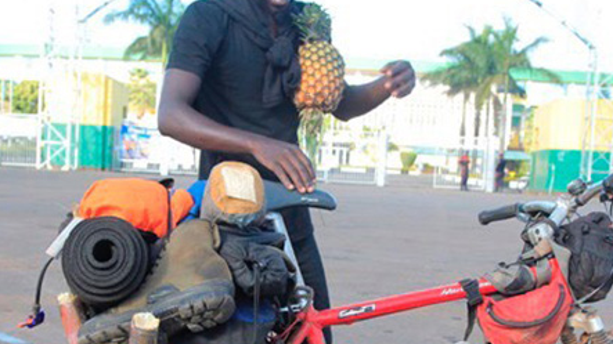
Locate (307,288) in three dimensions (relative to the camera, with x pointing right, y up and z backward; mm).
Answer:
(4, -333, -2557)

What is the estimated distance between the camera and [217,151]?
8.89 ft

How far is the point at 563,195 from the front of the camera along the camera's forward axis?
269cm

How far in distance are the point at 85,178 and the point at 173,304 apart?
25427mm

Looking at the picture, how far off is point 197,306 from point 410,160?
65215 millimetres

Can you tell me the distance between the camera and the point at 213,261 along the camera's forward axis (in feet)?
7.19

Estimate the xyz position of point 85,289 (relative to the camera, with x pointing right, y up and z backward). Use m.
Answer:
(-0.53, -0.28, -2.14)

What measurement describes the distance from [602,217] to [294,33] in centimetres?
111

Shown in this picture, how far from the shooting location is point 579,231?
2.50 meters

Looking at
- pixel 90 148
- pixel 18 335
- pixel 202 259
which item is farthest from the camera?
pixel 90 148

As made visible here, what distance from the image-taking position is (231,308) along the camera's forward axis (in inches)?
83.8

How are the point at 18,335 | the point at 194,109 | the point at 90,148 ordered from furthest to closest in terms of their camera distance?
the point at 90,148 > the point at 18,335 > the point at 194,109

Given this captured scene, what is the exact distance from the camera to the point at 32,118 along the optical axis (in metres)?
35.1

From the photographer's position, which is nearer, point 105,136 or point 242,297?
point 242,297

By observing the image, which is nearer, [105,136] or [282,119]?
[282,119]

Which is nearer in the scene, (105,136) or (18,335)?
(18,335)

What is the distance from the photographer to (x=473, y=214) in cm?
1935

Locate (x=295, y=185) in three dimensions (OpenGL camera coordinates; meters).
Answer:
(-0.03, -0.04, -2.54)

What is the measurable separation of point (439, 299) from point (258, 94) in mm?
868

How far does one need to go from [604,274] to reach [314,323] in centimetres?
81

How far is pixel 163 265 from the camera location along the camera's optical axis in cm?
220

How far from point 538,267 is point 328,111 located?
2.84ft

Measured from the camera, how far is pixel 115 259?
2.14 metres
